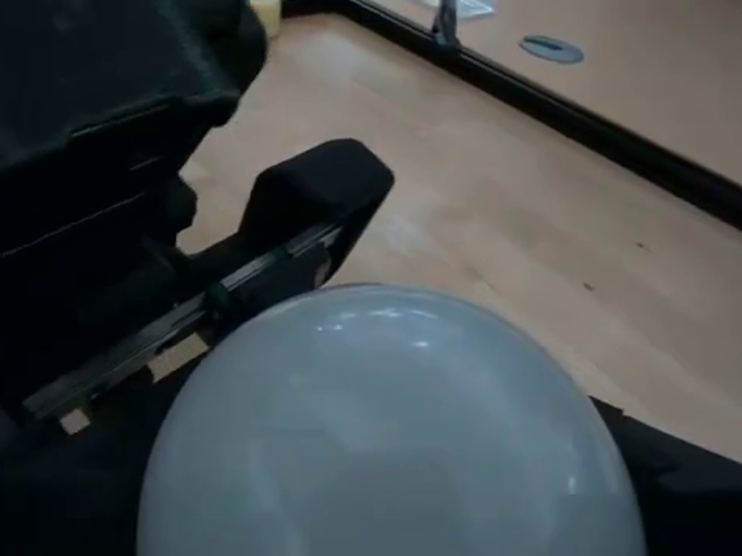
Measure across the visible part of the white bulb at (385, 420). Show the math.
Physical span ≈ 6.1 cm
Endpoints: (166, 420), (600, 420)
Apparent span = 600 - 166 = 434 px
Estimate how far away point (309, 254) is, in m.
0.142
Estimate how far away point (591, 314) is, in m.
0.264
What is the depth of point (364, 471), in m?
0.062
